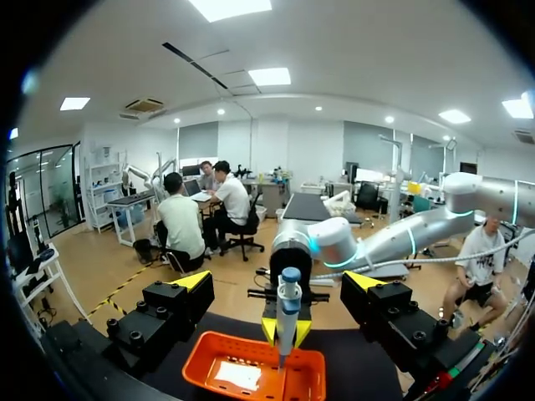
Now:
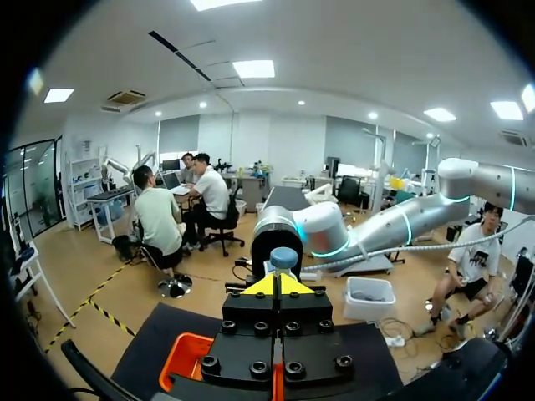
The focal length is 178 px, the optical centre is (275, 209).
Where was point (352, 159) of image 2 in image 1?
[370, 163]
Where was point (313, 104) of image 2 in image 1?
[330, 109]
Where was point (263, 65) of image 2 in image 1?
[279, 73]
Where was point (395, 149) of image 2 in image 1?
[413, 152]
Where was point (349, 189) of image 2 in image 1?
[367, 194]
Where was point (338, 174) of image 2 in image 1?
[356, 179]
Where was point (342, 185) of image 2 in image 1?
[360, 191]
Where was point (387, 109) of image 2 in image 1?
[403, 113]
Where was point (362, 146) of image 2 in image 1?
[380, 151]
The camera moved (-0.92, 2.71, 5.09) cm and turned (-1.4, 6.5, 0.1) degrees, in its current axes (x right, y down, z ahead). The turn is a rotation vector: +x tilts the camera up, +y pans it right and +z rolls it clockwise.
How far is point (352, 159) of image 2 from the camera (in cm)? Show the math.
Match in image 1: (370, 163)
Lens distortion: too large to triangulate
Depth by eye ≈ 477.7 cm
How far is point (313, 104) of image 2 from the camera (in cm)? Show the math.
Match in image 1: (330, 109)
Lens distortion: too large to triangulate
Depth by eye ≈ 353.9 cm
